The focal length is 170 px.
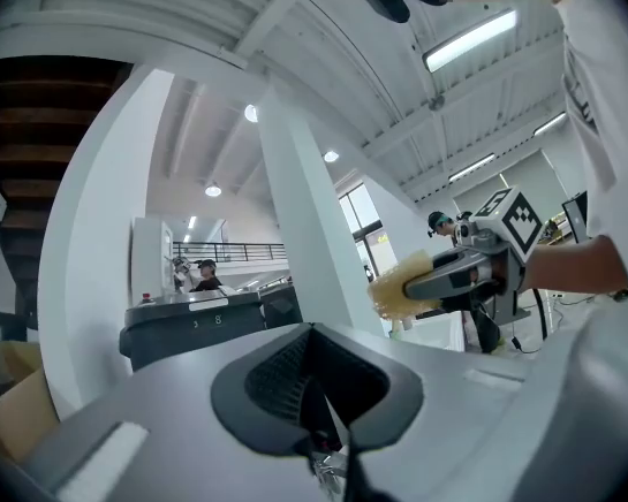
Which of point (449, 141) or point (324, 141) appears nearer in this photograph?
point (324, 141)

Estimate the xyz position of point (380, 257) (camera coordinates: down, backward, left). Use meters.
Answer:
(0.238, -5.953, -2.372)

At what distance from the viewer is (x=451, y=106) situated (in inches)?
47.47

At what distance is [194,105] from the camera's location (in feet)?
6.266

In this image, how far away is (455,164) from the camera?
2.817m

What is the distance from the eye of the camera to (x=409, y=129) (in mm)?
1706

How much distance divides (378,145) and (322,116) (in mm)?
1067

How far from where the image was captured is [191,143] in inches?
103.47

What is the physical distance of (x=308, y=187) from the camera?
65.9 cm

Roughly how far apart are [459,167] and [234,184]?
5.849 metres

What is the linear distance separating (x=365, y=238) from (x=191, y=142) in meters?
5.888

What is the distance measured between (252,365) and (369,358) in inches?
1.92

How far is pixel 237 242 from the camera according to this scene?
5656 millimetres

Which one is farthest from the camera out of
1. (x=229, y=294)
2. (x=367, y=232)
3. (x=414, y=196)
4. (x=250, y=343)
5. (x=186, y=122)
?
(x=367, y=232)

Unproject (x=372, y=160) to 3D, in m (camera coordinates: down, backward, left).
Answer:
(-1.320, -2.283, -0.863)

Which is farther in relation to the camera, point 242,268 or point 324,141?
point 242,268

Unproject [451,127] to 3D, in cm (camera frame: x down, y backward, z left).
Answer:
(-198.4, -198.9, -223.6)

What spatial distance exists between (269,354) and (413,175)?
14.168ft

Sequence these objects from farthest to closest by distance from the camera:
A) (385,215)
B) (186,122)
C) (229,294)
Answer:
(385,215)
(186,122)
(229,294)

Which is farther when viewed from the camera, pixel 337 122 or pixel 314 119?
pixel 337 122

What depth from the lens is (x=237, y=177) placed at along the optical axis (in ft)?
14.250

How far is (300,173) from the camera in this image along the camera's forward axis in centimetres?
69.2

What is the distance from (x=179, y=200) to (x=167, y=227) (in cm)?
352.3
